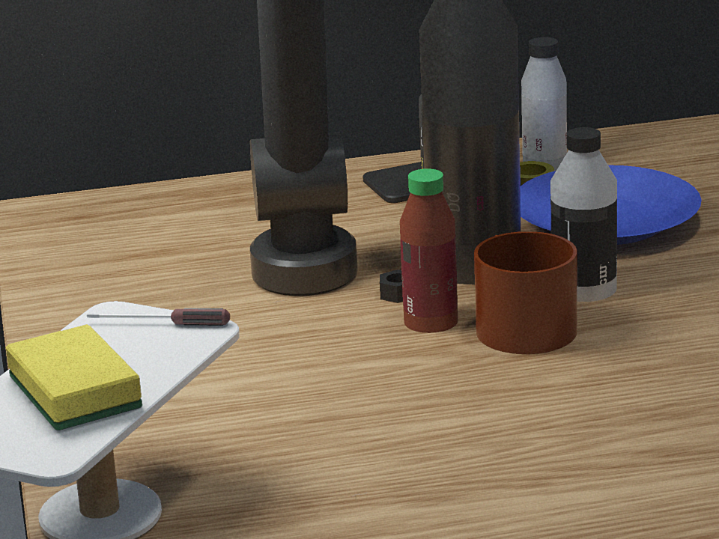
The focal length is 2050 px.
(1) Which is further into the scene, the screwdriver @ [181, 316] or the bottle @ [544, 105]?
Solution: bottle
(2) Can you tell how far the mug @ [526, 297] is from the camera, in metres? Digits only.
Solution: 1.74
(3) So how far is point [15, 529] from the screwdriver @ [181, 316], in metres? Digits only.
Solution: 1.62
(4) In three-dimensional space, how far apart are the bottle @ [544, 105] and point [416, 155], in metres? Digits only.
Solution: 0.17
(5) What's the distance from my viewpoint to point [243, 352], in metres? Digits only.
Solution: 1.79
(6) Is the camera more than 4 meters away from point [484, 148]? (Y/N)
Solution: N
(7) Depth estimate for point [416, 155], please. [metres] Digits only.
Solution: 2.20
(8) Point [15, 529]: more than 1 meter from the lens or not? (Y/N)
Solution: Y
